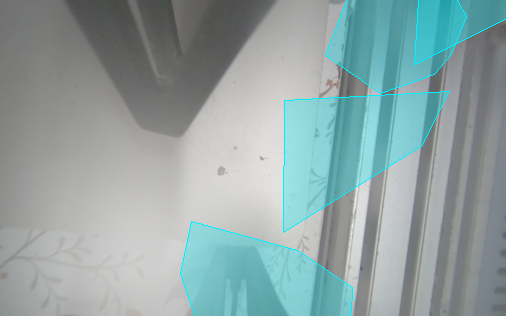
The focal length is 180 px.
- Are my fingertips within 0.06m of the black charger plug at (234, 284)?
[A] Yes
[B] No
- A
